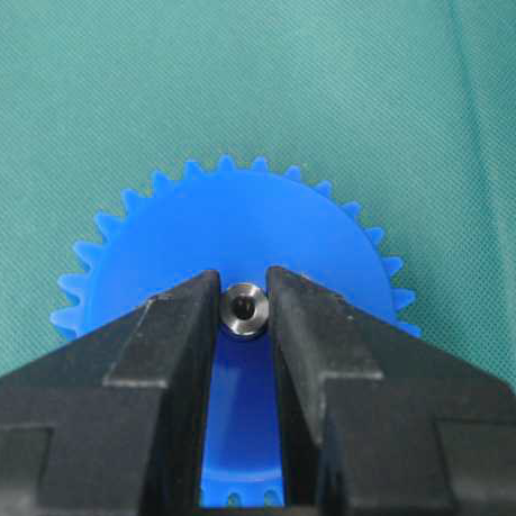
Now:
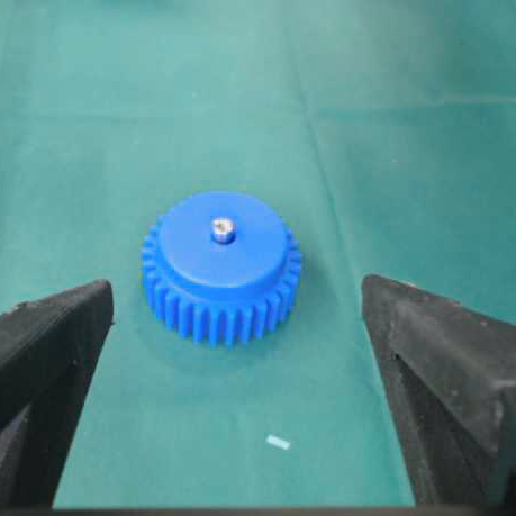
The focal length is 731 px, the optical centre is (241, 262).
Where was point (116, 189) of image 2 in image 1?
[5, 90]
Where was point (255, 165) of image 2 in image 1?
[314, 32]
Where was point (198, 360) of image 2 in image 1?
out of view
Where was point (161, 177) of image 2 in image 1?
[106, 58]
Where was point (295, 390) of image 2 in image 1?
out of view
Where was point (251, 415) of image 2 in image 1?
out of view
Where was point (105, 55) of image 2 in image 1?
out of view
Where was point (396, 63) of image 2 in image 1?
out of view
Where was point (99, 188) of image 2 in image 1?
out of view
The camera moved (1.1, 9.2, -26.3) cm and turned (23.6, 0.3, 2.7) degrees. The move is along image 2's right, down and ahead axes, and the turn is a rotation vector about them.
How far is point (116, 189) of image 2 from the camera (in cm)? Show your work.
Match in image 1: (5, 90)
Lens distortion: small
Without the rotation = (5, 90) rotated by (-23.6, -0.3, -2.7) degrees = (2, 407)
Parallax in y = 407 - 189 = 218 px
Pixels from centre = 407 - 262 = 145 px
Depth = (focal length * move down - pixels from centre * move ahead) / parallax = (731 * 9.2 - 145 * (-26.3)) / 218 = (6725.2 - (-3813.5)) / 218 = 10538.7 / 218 = 48.3 cm
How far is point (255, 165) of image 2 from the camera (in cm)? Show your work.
Match in image 1: (314, 32)
Lens distortion: small
Without the rotation = (314, 32) rotated by (-23.6, -0.3, -2.7) degrees = (304, 338)
Parallax in y = 338 - 165 = 173 px
Pixels from centre = 338 - 262 = 76 px
Depth = (focal length * move down - pixels from centre * move ahead) / parallax = (731 * 9.2 - 76 * (-26.3)) / 173 = (6725.2 - (-1998.8)) / 173 = 8724 / 173 = 50.4 cm
